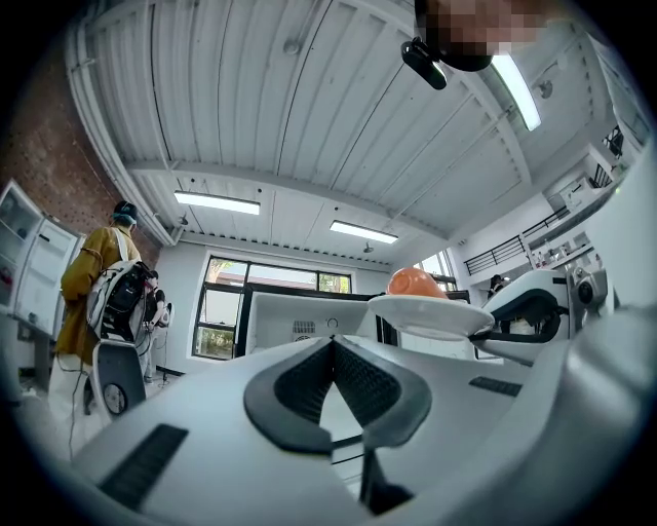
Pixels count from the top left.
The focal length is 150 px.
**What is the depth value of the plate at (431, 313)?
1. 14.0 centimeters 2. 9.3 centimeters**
2.

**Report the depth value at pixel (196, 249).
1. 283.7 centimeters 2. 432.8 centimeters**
1.

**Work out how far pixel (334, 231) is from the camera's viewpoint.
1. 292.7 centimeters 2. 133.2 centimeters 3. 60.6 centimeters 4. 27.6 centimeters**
1.

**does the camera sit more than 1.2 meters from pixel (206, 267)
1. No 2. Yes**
2.

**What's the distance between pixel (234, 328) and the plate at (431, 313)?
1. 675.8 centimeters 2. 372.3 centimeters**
2.

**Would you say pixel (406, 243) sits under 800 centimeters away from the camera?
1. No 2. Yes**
2.

